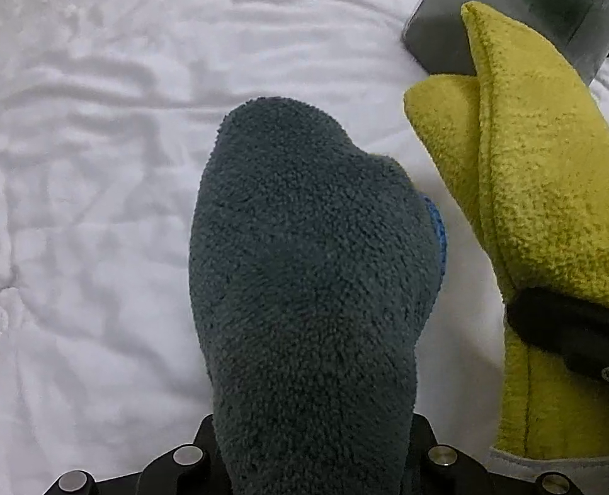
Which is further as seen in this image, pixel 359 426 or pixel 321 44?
pixel 321 44

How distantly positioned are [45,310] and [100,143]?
10.8 centimetres

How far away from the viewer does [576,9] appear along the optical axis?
0.398ft

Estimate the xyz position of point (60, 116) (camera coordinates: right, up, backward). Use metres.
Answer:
(-0.178, 0.101, -0.230)

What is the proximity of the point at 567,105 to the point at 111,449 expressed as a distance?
0.23 meters

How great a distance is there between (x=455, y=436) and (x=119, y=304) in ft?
0.55

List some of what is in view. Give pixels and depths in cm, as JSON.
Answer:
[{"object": "folded yellow cloth", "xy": [561, 211], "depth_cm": 8.6}, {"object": "white bed sheet", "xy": [89, 143], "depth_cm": 21.5}, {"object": "dark grey fleece cloth", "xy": [309, 300], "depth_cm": 5.8}]

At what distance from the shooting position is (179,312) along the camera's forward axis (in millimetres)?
170

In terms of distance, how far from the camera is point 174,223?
187 mm

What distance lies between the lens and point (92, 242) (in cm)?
18.9

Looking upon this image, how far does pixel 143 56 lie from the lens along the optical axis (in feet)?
0.78

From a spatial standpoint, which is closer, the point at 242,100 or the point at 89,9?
the point at 242,100

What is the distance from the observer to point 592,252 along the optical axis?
79 millimetres

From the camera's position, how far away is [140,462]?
0.15 m

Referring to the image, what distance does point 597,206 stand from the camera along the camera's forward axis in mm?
81

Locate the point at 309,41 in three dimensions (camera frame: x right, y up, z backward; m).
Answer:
(0.003, 0.135, -0.225)

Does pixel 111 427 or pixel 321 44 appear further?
pixel 321 44

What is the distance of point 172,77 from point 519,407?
0.26 metres
